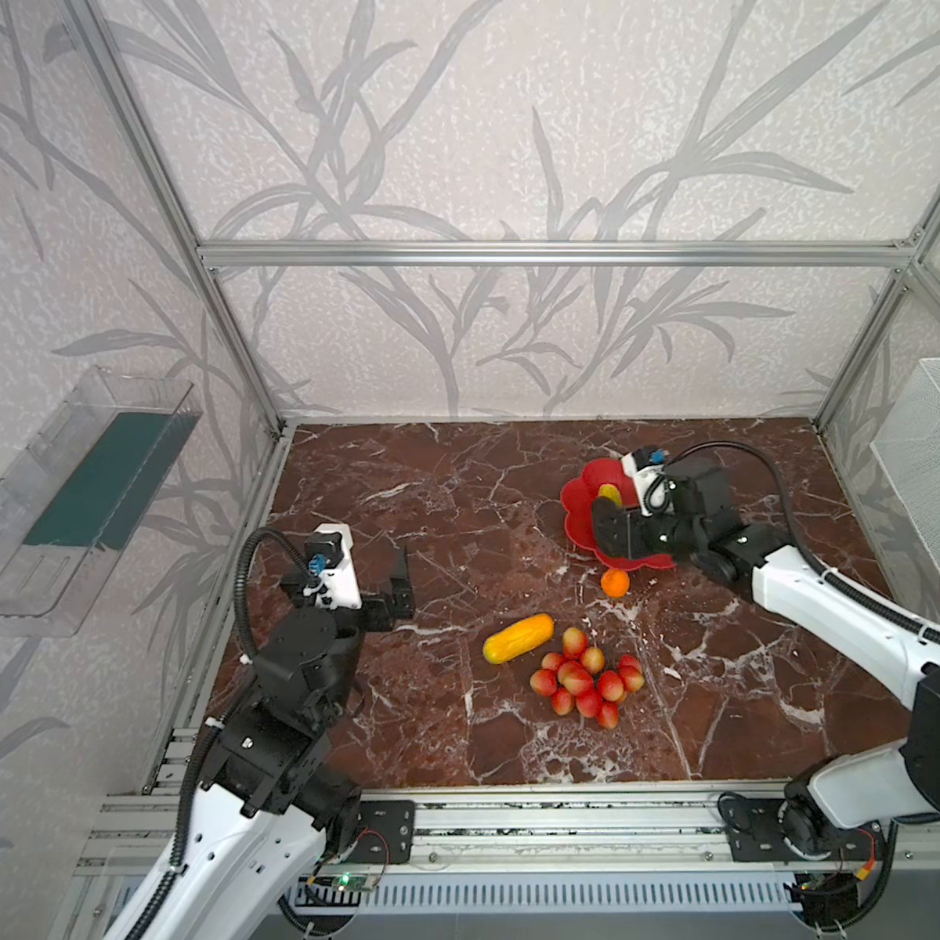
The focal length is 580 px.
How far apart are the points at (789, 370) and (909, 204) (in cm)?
35.7
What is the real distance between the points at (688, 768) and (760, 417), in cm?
76.1
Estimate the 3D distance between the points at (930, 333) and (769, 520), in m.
0.410
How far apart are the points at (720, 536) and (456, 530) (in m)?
0.540
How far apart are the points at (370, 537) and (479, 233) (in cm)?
56.4
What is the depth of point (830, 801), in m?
0.628
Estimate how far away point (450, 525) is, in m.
1.074
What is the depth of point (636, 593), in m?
0.983
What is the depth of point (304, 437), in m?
1.220
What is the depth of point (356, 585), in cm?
60.9
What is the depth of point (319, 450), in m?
1.190
